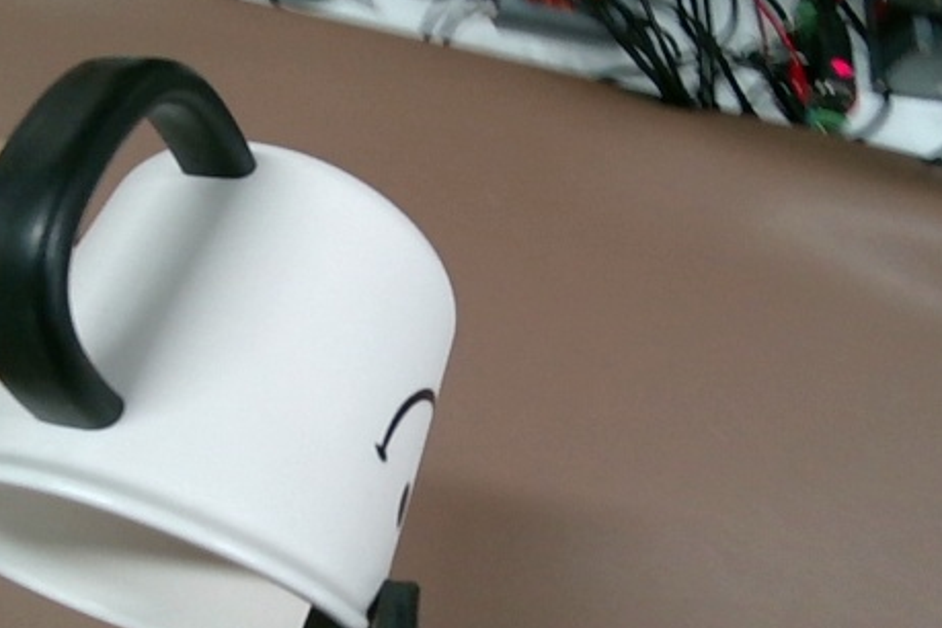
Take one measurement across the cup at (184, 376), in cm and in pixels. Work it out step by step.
Physical size ≈ 10.3 cm
Edges: (115, 622), (250, 144)
Size in pixels = sqrt((250 - 115)^2 + (622 - 144)^2) = 497 px
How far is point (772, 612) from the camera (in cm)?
48.4
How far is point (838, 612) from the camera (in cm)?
48.8
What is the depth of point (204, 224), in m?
0.146
